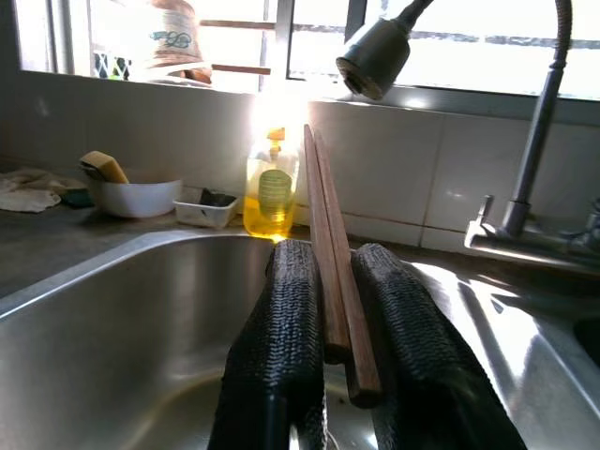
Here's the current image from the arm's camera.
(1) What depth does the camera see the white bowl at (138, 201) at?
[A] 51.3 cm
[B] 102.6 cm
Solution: A
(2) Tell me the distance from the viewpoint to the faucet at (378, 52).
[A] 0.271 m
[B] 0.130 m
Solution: A
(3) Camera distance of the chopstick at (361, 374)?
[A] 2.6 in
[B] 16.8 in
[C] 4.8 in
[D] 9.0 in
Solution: A
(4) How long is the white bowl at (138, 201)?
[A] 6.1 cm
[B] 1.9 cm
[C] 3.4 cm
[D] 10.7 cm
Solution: D
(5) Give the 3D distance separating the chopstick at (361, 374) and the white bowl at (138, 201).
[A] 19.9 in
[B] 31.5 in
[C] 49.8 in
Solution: A
